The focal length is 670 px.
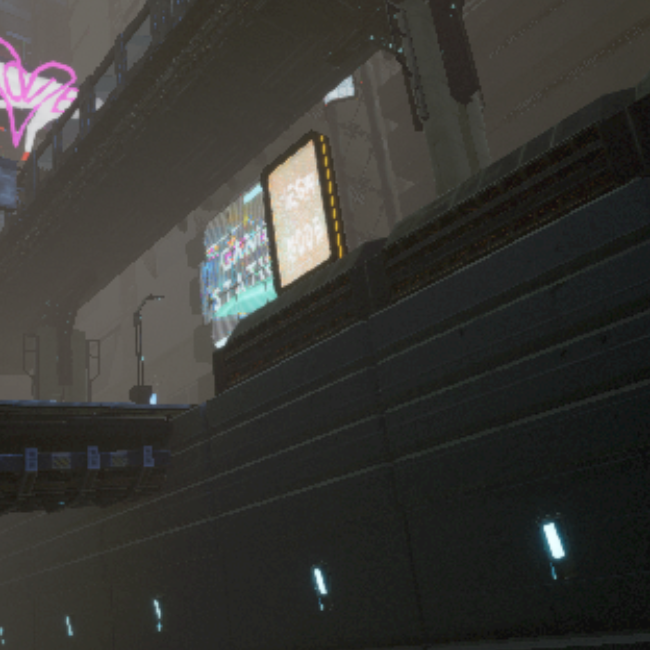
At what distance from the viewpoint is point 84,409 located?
17.0 meters

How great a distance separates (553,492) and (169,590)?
38.7 ft

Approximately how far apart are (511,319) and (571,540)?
11.4 ft

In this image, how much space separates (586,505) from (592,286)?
3195mm

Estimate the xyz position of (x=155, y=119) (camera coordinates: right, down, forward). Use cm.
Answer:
(-579, -723, 2454)

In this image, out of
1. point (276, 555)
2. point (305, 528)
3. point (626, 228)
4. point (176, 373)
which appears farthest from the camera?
point (176, 373)

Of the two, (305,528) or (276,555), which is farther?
(276,555)

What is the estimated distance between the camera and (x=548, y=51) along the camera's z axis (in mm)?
22995

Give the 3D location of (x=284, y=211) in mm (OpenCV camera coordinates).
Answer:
(-1840, -5692, 33982)

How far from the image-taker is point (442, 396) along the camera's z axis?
11.3m

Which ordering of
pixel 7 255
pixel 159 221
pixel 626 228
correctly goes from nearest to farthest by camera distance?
pixel 626 228 < pixel 159 221 < pixel 7 255

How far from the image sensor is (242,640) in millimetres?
15287

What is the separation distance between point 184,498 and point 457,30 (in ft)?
46.0

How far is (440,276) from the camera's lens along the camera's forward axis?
12.3 metres

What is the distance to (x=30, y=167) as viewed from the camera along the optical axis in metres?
32.2

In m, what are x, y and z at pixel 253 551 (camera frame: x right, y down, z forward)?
(-1.51, 5.06, 15.37)

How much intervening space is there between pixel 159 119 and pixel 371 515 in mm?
17346

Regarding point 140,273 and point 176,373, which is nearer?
point 176,373

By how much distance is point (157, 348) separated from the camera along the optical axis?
53198 mm

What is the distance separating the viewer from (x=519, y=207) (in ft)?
36.2

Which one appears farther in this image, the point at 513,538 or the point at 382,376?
the point at 382,376

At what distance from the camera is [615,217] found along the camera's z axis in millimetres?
9162

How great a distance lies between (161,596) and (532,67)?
2095 centimetres
